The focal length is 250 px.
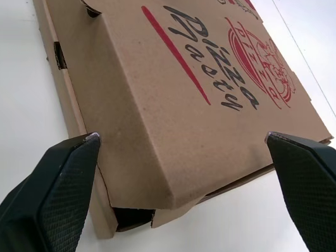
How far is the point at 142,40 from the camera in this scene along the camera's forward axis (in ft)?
0.346

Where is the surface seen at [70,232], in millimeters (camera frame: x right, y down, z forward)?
(-28, 31, 72)

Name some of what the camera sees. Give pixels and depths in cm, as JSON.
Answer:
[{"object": "lid", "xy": [172, 71], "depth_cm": 10.7}]

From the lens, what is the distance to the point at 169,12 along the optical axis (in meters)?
0.133

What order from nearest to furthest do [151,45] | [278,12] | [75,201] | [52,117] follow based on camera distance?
[75,201], [151,45], [52,117], [278,12]

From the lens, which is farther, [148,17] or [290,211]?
[148,17]

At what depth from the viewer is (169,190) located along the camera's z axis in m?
0.078

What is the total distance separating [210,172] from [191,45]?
0.070 m

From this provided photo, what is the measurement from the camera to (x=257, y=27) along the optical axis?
0.702 ft

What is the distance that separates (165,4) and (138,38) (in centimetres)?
4.4

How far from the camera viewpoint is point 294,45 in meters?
0.348

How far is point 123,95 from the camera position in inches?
3.56

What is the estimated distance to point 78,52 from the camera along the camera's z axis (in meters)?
0.111

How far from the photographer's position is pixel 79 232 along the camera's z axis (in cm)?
8.1

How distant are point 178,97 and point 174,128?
0.016 m

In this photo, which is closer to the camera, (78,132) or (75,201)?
(75,201)

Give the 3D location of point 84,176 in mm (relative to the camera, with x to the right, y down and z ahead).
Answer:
(-29, 17, 85)

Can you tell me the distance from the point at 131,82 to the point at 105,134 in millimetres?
25
